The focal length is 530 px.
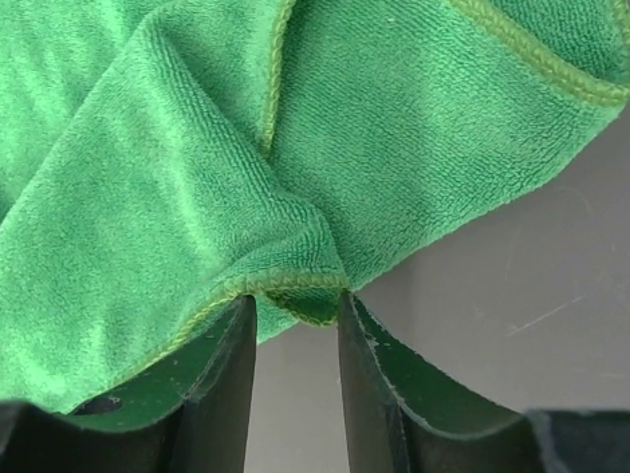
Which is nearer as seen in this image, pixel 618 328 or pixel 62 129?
pixel 618 328

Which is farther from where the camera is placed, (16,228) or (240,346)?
(16,228)

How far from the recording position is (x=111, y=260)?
17.5cm

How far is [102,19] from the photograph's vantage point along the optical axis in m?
0.166

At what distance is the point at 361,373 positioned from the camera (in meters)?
0.094

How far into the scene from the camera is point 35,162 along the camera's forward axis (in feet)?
0.609

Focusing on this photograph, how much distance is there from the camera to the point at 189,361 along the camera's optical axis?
94 millimetres

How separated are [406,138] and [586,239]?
57 mm

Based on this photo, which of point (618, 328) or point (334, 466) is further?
point (334, 466)

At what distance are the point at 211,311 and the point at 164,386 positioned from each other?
75mm

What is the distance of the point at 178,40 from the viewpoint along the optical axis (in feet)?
0.493

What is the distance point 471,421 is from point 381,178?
0.091 metres

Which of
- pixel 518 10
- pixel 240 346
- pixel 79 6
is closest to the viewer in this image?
pixel 240 346

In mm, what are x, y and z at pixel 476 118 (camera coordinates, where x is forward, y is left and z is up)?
(134, -41, 30)

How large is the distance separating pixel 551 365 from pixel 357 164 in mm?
83

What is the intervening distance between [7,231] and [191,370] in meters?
0.118

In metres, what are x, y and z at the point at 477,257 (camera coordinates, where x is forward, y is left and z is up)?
(0.154, -0.047, -0.006)

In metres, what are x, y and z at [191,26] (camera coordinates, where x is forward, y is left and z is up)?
(0.149, 0.035, 0.060)

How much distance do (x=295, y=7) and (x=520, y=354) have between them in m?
0.119

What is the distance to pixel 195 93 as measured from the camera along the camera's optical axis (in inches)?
5.87

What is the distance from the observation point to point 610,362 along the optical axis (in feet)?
0.494

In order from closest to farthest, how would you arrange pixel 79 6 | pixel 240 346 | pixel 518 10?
pixel 240 346 → pixel 518 10 → pixel 79 6

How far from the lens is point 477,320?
0.158 m
